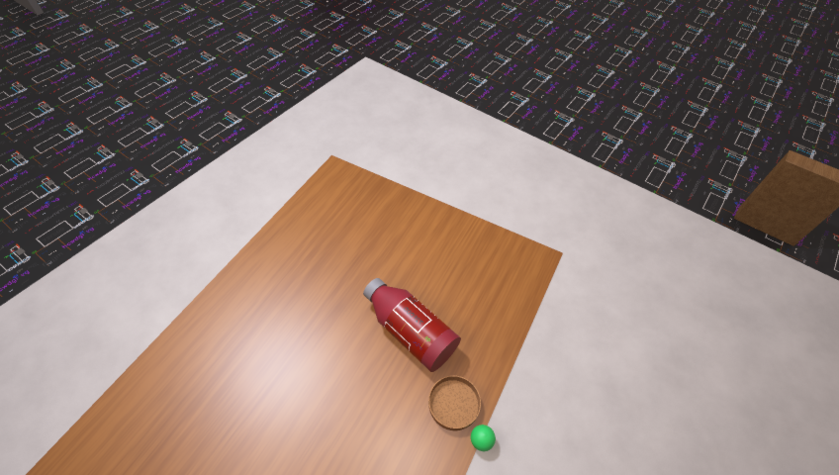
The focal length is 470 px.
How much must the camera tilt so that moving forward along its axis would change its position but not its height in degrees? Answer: 53
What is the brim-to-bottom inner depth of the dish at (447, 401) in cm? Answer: 1.1
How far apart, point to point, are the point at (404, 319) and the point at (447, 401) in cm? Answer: 10.8
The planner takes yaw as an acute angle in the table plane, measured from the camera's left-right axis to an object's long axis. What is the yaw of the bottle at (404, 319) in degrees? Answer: 44
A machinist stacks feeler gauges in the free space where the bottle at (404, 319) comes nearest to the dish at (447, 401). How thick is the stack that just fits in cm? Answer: 1.3
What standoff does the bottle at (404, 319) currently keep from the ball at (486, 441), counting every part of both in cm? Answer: 7.8
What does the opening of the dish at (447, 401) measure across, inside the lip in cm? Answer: 5.8
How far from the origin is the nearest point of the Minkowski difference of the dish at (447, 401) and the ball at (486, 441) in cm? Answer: 0.6
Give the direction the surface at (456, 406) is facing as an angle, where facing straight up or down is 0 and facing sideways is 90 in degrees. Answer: 0
